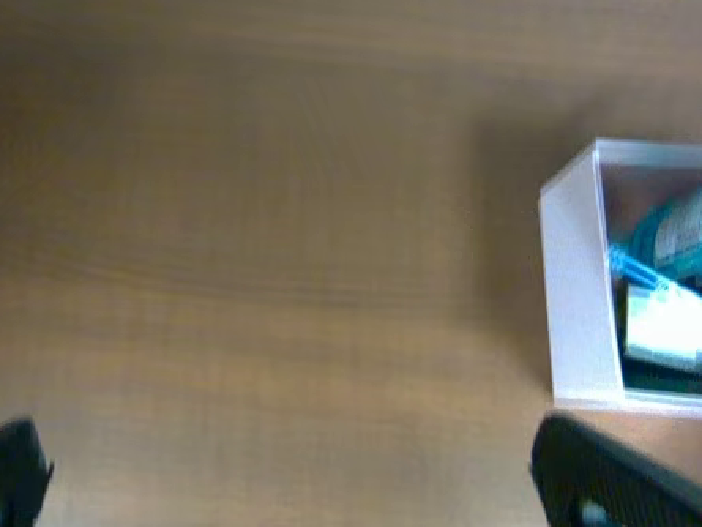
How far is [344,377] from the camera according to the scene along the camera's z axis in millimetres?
434

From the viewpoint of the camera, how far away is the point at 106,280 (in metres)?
0.433

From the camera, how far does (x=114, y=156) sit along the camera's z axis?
1.535ft

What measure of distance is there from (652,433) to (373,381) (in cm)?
23.5

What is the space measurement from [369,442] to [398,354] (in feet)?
0.251

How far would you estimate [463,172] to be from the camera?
501mm

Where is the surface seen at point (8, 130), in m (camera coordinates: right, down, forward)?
(-0.333, -0.130, 0.464)

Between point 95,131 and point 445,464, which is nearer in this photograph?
point 445,464

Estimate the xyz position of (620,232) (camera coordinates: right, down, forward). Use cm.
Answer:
(24.7, -2.8, 49.9)

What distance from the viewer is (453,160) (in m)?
0.504

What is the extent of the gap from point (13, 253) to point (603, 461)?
491mm

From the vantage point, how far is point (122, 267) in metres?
0.438

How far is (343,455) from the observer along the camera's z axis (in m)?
0.416

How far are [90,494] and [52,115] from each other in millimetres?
351

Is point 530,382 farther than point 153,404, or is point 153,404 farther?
point 530,382

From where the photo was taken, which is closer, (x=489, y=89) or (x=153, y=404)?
(x=153, y=404)

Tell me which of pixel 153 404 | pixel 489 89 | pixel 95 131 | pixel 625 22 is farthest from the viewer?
pixel 625 22

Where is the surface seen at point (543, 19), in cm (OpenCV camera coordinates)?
(20.2, -25.9, 56.4)

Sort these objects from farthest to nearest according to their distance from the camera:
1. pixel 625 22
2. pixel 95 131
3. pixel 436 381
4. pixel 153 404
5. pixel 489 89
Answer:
pixel 625 22 → pixel 489 89 → pixel 95 131 → pixel 436 381 → pixel 153 404

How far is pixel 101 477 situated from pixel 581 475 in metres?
0.408

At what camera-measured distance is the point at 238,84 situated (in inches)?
19.86

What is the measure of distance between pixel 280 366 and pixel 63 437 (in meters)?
0.185

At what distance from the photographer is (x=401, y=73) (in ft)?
1.729
